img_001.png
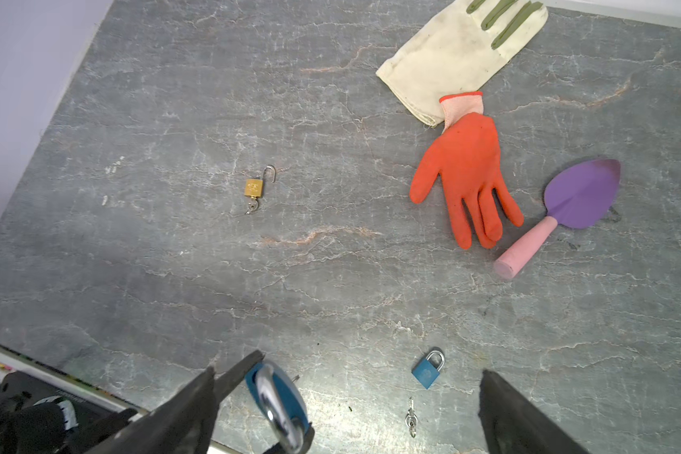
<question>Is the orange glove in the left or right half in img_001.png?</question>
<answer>Right.</answer>
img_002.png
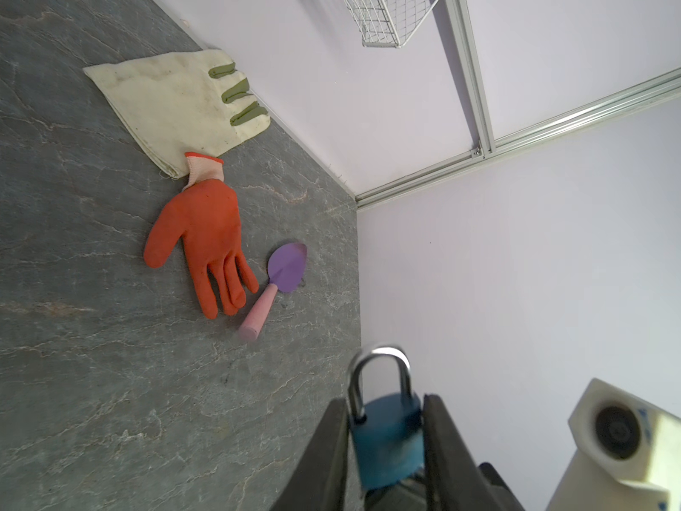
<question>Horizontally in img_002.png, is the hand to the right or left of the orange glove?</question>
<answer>Right.</answer>
